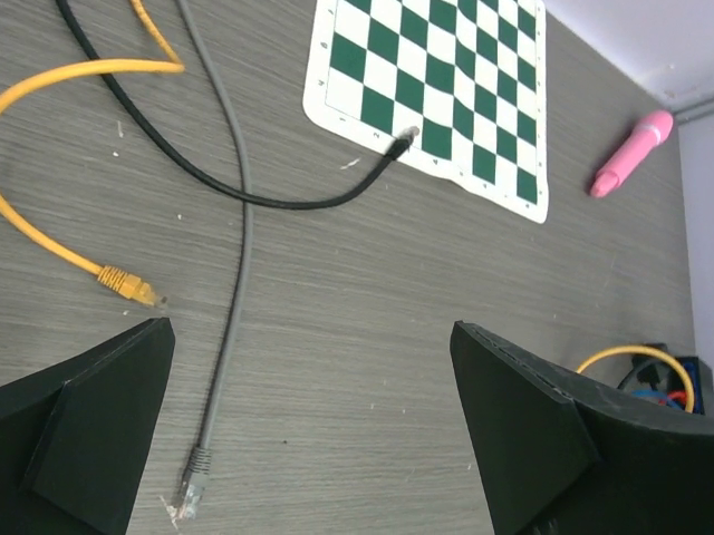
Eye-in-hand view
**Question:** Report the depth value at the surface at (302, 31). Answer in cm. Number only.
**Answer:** 40.3

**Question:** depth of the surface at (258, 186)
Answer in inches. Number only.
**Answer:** 14.0

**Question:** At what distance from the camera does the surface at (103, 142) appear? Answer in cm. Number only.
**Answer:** 29.2

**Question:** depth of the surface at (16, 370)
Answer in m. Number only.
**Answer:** 0.247

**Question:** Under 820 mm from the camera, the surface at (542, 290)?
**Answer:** yes

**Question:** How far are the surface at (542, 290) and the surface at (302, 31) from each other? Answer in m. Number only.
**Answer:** 0.372

